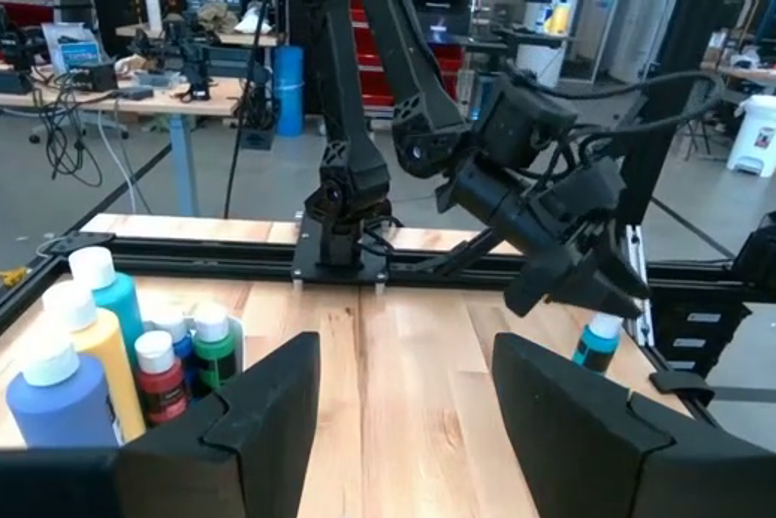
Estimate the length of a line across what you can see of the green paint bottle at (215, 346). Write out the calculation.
Real span ≈ 3.2 cm
Edge pixels: (194, 351), (234, 343)
Apparent span = √((234 - 194)² + (351 - 343)²) = 41 px
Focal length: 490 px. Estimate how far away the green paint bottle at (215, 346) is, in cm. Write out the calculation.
Distance from the camera = focal length · real span / apparent span = 490 · 3.2 / 41 = 38.2 cm
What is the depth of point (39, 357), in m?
0.26
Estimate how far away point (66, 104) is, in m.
1.72
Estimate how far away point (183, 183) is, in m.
2.26
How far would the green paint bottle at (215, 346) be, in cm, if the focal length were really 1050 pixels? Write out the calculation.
Distance from the camera = focal length · real span / apparent span = 1050 · 3.2 / 41 = 82.0 cm
